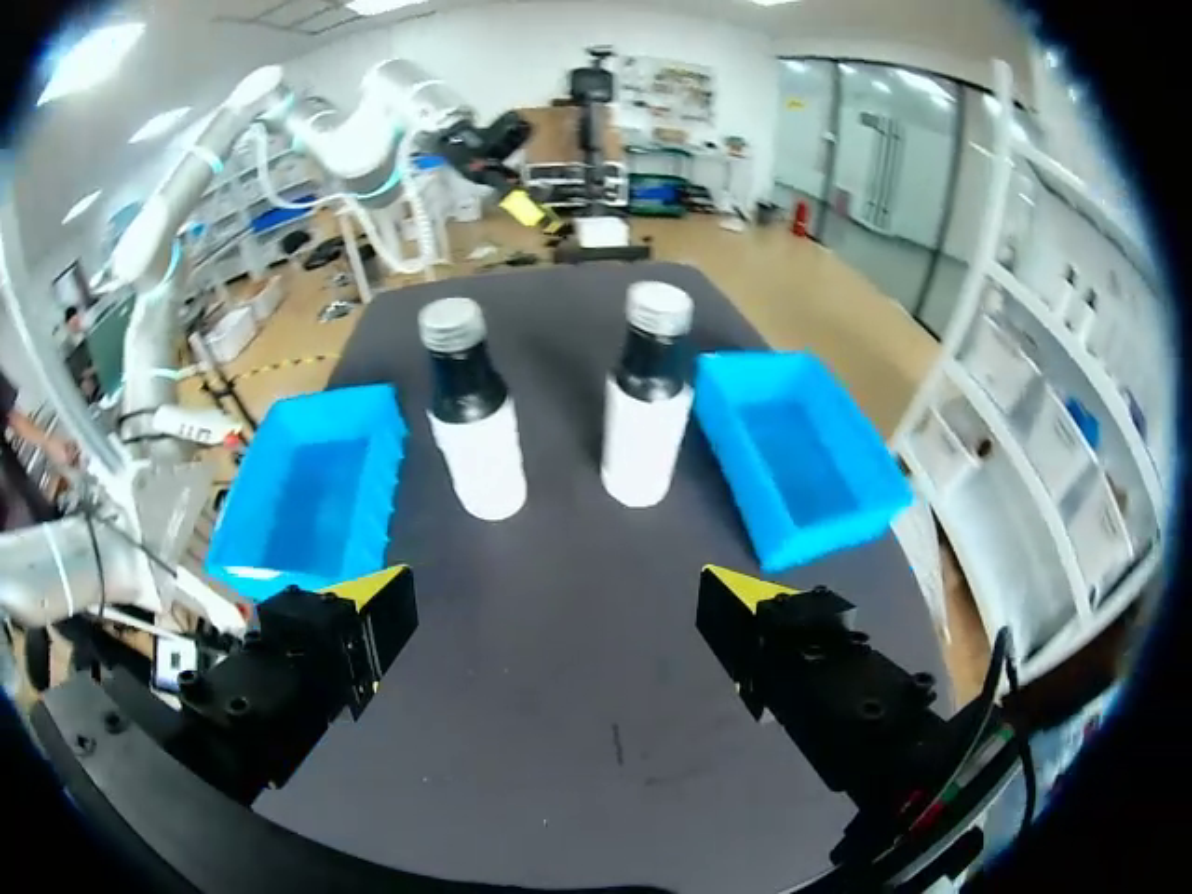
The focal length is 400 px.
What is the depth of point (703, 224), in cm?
329.7
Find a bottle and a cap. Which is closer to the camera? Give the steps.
Bottle: pixel (474, 419), depth ≈ 26.4 cm
Cap: pixel (660, 308), depth ≈ 23.8 cm
Depths: 23.8 < 26.4
Closer: cap
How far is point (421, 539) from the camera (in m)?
0.337
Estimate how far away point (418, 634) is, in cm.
27.5
